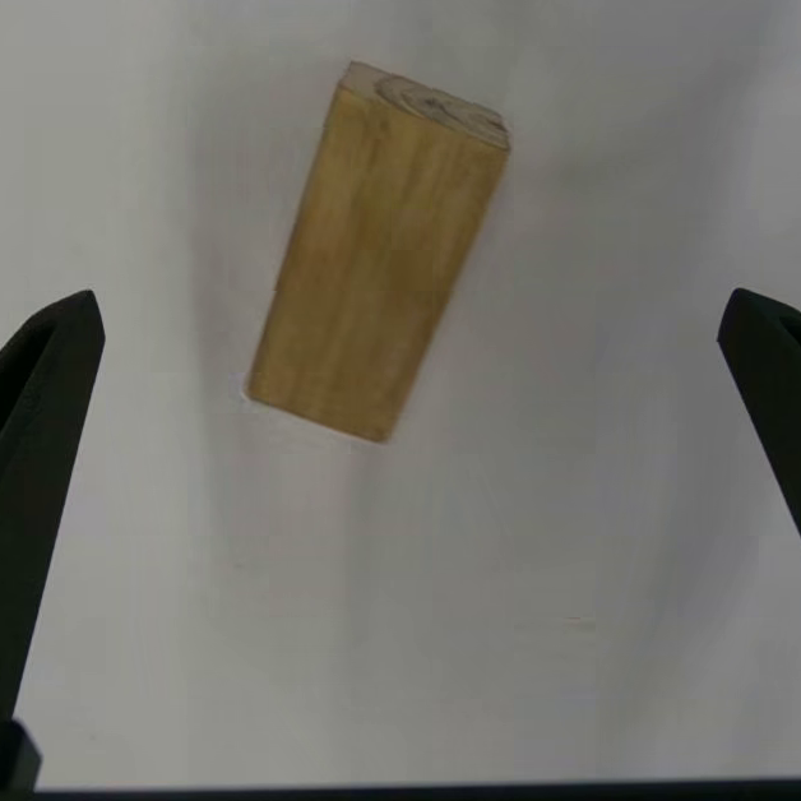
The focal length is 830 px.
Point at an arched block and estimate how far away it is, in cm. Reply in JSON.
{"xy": [375, 253], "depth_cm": 13.9}
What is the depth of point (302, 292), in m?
0.14
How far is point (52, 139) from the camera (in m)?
0.17
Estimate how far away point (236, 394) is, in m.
0.19
